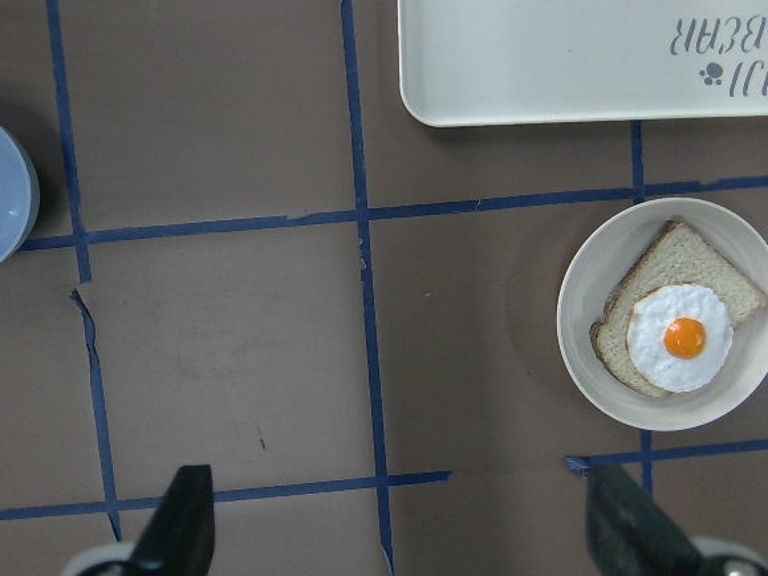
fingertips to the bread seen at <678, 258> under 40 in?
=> yep
